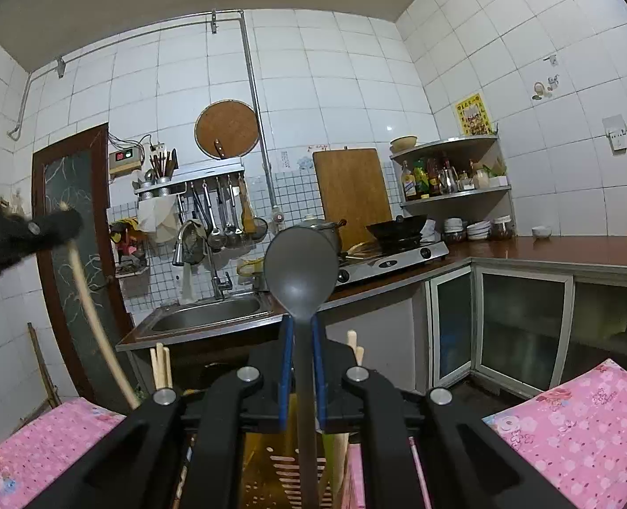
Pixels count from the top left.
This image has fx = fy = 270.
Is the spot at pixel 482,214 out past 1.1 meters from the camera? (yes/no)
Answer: yes
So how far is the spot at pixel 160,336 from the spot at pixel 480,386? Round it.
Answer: Straight-line distance, the spot at pixel 160,336 to the spot at pixel 480,386: 1.5 meters.
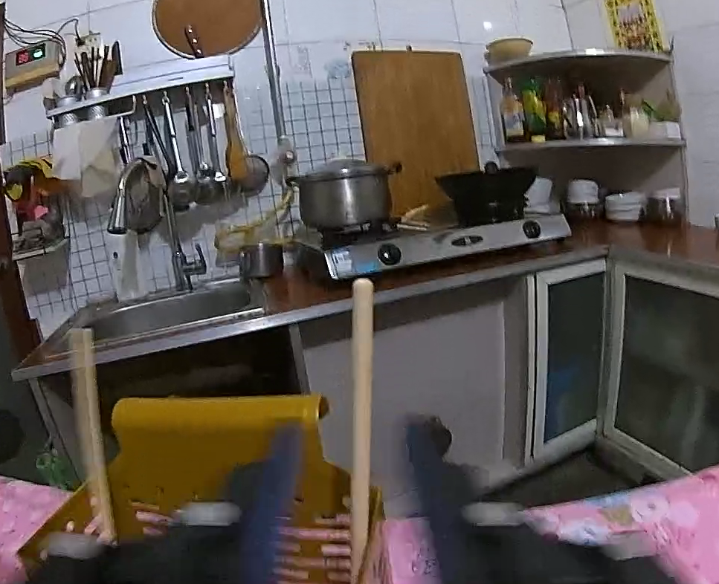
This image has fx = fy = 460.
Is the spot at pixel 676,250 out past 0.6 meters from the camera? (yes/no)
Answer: yes
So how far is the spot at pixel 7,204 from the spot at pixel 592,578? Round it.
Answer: Straight-line distance, the spot at pixel 7,204 to the spot at pixel 592,578: 1.7 meters.
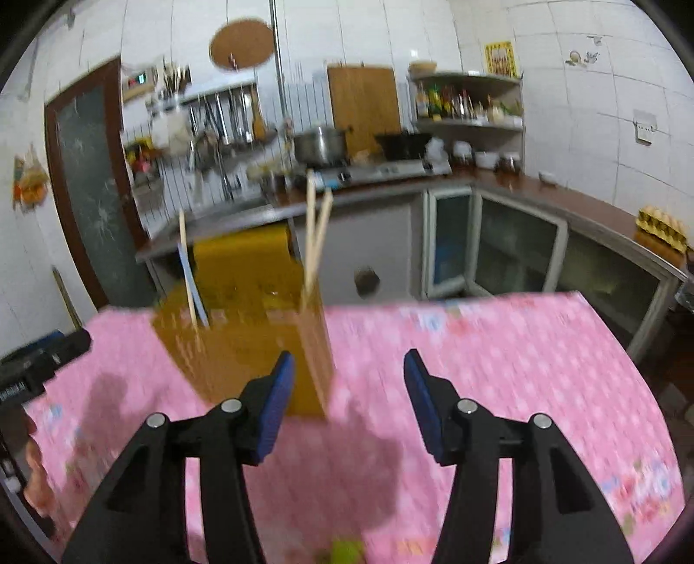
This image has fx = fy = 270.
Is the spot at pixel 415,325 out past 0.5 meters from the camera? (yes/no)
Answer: no
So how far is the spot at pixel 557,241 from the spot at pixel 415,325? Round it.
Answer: Straight-line distance, the spot at pixel 557,241 to the spot at pixel 415,325: 0.9 meters.
